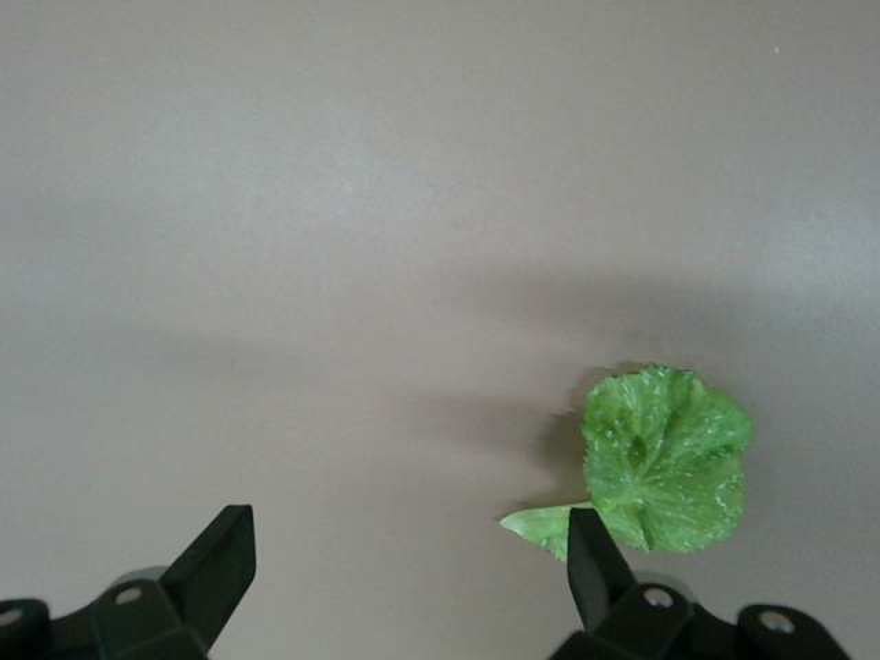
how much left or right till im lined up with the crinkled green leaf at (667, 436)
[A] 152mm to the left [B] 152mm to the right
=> [B] 152mm to the right
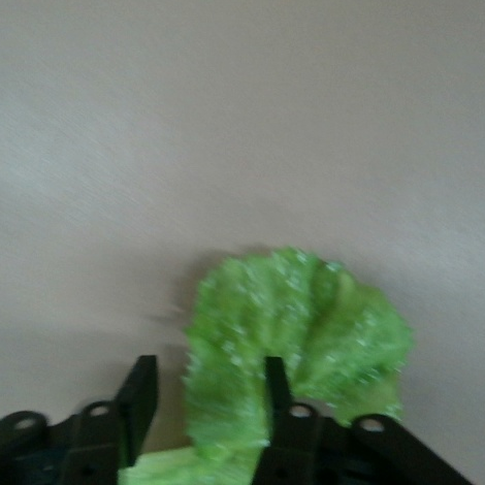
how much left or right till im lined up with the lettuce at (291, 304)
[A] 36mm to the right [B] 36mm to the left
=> [A] 36mm to the right
